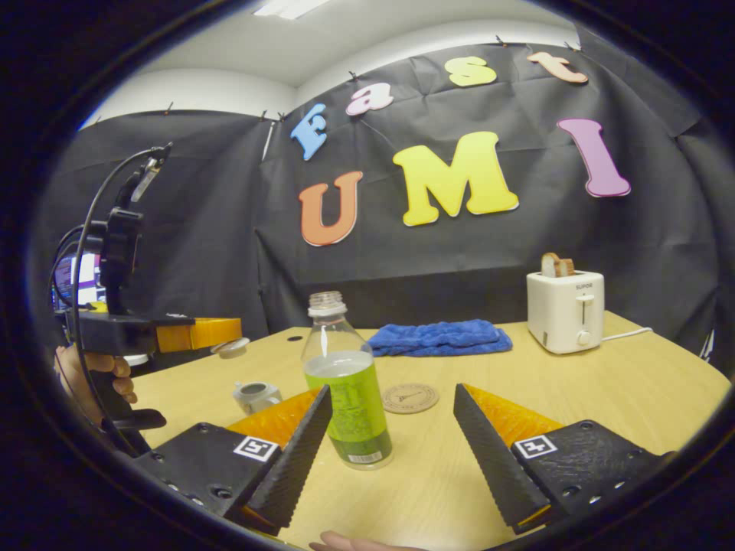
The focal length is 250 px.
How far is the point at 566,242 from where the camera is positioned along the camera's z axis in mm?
462

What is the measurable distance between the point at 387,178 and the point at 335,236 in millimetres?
313

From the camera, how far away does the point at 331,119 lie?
1.005 m

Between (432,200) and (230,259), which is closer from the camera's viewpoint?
(432,200)

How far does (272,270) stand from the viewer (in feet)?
3.872

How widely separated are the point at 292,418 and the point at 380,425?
4.33 inches

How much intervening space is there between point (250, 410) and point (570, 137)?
0.985 metres

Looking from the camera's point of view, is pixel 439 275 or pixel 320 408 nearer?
pixel 320 408

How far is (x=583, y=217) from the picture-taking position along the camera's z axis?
0.421 meters

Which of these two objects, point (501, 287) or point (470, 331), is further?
point (501, 287)

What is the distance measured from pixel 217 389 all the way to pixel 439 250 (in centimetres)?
68.3

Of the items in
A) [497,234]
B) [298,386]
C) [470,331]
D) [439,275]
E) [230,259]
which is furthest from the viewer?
[230,259]

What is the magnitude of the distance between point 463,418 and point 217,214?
141.7 centimetres

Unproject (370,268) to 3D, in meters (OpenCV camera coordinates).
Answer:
(0.011, -0.028, 0.821)

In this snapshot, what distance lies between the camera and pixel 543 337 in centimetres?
37.2

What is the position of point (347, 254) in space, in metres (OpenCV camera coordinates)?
(-0.074, -0.087, 0.887)

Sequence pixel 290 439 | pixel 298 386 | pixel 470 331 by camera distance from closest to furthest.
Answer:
pixel 290 439 < pixel 298 386 < pixel 470 331

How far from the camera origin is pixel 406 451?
0.189 metres

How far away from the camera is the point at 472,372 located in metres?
0.359

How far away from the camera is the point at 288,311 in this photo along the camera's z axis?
1115 millimetres

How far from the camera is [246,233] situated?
4.014 ft

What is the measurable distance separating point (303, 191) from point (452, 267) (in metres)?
0.805

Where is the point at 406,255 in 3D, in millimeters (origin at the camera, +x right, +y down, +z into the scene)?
(118, -68, 742)
